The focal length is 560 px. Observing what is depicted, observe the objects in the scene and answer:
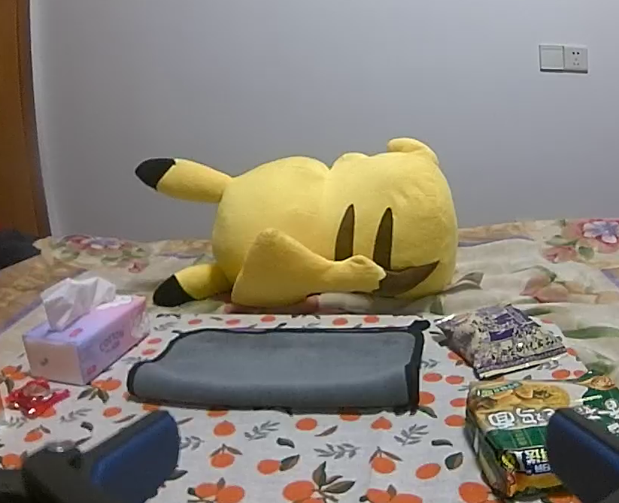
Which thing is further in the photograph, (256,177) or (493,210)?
(493,210)

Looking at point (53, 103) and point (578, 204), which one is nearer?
point (578, 204)

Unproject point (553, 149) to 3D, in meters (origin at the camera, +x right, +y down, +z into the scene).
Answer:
(0.829, -0.361, 1.757)

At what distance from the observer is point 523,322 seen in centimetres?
61.4

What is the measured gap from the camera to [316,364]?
0.599 meters

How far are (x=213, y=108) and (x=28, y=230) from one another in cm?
88.3

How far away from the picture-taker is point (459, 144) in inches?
71.77

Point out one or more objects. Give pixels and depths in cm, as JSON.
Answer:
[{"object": "towel", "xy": [277, 370], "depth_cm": 58.4}]

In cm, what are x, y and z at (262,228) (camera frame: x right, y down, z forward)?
(-7.1, -3.4, 83.2)

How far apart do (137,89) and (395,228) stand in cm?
152.7

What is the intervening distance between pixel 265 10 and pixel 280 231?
1344 millimetres

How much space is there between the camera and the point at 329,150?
1.915m

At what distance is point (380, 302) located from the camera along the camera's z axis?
850 millimetres

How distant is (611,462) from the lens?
8.8cm

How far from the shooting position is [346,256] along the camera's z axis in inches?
32.73

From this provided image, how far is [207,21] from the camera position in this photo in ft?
6.127

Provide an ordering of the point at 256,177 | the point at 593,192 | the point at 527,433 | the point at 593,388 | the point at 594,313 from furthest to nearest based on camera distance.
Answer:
the point at 593,192
the point at 256,177
the point at 594,313
the point at 593,388
the point at 527,433

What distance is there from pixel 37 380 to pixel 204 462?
0.892 ft
